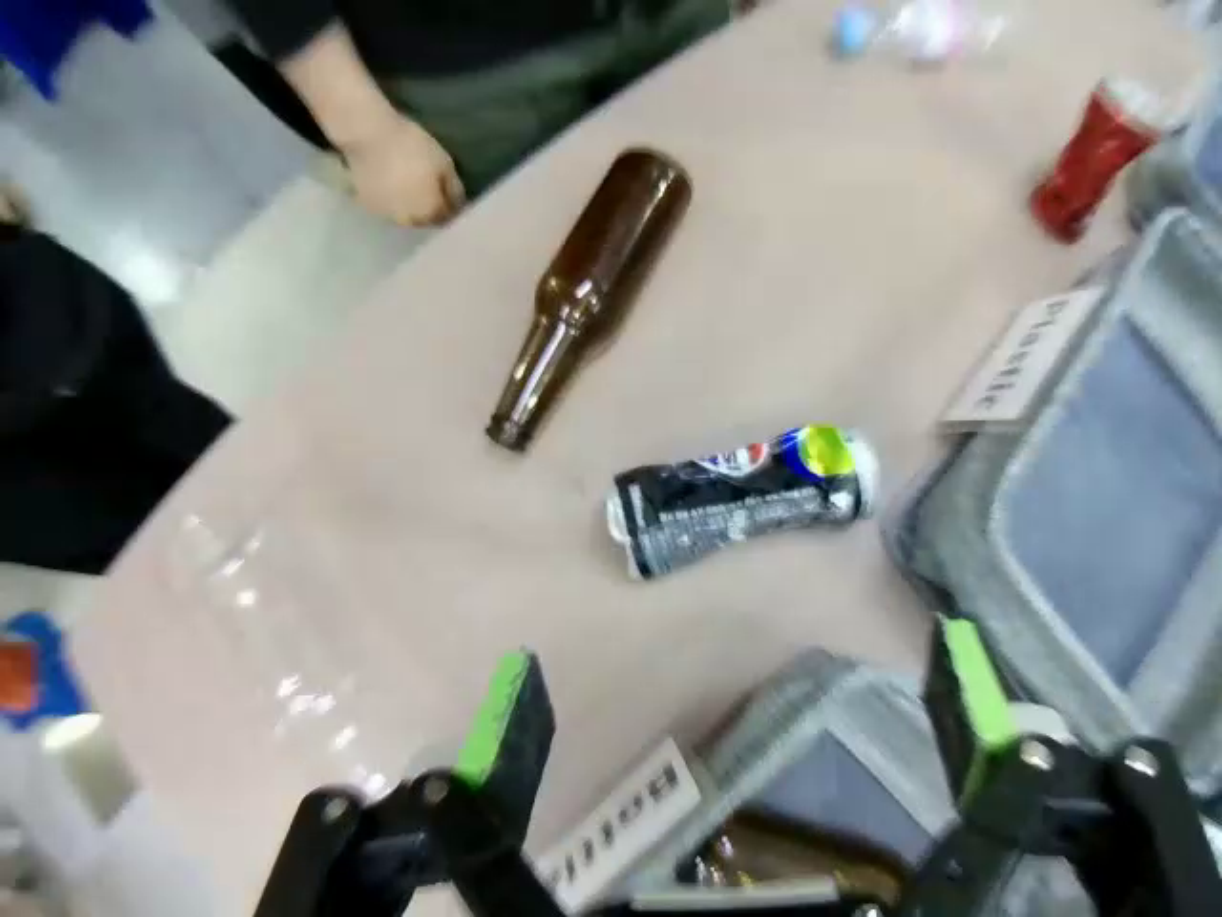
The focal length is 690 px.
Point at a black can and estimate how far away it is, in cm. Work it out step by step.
Pixel: (743, 501)
Endpoints: (611, 532), (876, 458)
Size in pixels = √((876 - 611)² + (532 - 458)²) = 275 px
Physical size ≈ 13.7 cm
Distance = focal length × physical size / size in pixels = 690 × 13.7 / 275 = 34.4 cm
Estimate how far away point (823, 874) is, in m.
0.288
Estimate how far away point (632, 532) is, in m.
0.326
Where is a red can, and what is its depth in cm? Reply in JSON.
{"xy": [1093, 157], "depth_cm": 33.9}
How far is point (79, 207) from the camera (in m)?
1.583
